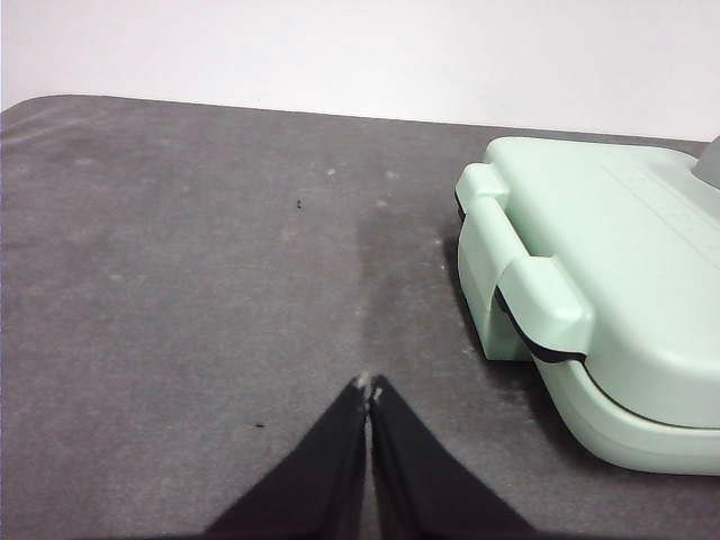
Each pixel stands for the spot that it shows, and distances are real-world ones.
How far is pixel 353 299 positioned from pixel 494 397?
0.373 ft

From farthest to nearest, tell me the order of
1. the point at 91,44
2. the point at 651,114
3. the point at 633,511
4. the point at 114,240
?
the point at 651,114
the point at 91,44
the point at 114,240
the point at 633,511

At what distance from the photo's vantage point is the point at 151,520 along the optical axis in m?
0.21

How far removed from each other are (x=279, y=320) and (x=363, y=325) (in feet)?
0.18

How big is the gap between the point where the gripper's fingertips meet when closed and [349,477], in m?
0.03

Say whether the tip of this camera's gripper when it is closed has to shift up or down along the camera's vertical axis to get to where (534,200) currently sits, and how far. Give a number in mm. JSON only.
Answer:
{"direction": "up", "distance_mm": 70}

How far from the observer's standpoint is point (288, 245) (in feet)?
1.30

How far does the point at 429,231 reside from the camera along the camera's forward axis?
437 mm

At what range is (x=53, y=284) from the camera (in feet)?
1.09

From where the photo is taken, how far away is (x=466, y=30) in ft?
2.11

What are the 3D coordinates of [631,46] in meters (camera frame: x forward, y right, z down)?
(0.664, 0.340, -0.290)

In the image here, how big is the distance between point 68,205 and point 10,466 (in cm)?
25.4

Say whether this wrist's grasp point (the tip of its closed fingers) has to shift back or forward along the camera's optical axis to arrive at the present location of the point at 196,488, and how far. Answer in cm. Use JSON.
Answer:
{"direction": "forward", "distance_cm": 10.2}

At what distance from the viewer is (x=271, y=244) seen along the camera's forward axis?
1.299ft

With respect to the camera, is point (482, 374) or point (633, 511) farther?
point (482, 374)

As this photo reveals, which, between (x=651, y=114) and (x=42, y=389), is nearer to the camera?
(x=42, y=389)

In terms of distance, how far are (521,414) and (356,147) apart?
396mm

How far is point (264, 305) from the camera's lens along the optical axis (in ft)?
1.09

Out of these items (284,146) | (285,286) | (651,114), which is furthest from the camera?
(651,114)

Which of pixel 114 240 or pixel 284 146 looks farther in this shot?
pixel 284 146

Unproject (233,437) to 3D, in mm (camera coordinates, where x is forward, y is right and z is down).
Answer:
(248, -65, 81)

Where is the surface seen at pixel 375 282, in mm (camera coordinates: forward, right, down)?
(366, 5, 9)

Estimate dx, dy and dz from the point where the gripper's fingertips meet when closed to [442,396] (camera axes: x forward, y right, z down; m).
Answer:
(0.158, 0.040, 0.040)

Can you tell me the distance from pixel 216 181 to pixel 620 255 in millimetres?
361

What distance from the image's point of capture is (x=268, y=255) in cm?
38.3

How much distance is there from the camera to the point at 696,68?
0.68 meters

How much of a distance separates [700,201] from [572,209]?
9.0 centimetres
